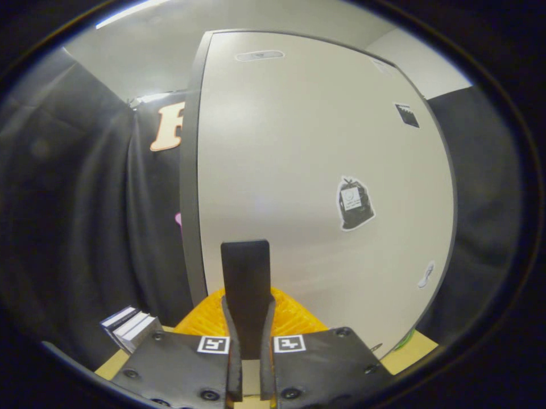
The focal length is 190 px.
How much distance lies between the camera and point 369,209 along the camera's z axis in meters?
0.165

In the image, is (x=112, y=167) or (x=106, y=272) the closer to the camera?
(x=106, y=272)

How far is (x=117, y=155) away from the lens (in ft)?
1.924

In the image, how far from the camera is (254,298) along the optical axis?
0.354 ft

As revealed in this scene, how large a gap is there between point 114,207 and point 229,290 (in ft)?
2.526

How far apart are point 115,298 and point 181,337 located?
0.778 m

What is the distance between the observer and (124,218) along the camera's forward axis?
607 mm

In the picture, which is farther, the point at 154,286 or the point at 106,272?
the point at 154,286

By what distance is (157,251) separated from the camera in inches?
24.61

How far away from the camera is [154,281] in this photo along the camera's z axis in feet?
1.972

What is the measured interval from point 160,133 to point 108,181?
0.346 meters

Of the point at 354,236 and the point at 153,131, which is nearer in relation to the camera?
the point at 354,236

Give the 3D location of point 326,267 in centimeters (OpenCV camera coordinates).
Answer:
(5.0, 6.5, 15.7)

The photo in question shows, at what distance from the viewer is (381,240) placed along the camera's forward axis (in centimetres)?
16.4

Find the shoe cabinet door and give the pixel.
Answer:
(314, 147)

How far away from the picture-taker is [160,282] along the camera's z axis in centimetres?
60.5

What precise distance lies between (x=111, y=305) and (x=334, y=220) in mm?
832

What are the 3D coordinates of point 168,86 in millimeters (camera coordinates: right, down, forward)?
(-916, -1290, 1181)
